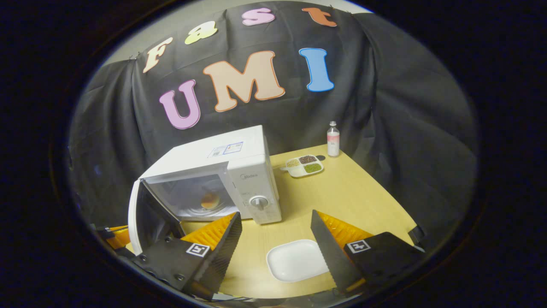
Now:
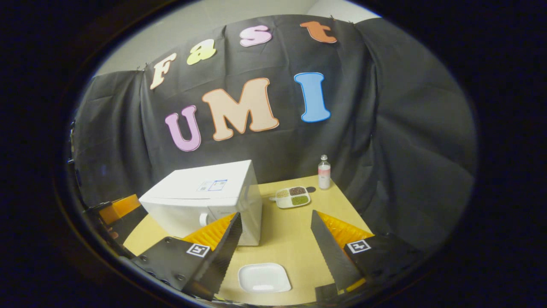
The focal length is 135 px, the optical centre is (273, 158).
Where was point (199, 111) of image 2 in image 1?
[199, 85]
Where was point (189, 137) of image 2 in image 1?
[186, 114]
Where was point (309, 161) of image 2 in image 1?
[315, 130]
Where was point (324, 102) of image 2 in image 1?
[328, 74]
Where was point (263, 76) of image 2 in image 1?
[268, 49]
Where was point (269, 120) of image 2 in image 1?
[274, 89]
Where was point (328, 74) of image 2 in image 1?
[330, 51]
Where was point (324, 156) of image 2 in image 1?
[332, 122]
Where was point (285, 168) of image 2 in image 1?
[291, 138]
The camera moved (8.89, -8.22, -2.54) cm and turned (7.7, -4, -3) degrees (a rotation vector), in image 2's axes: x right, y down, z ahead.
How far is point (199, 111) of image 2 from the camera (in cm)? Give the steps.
Match in image 1: (199, 85)
Lens distortion: too large to triangulate
Depth by eye ≈ 63.5 cm
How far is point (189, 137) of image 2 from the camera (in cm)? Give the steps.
Match in image 1: (186, 114)
Lens distortion: too large to triangulate
Depth by eye ≈ 71.5 cm
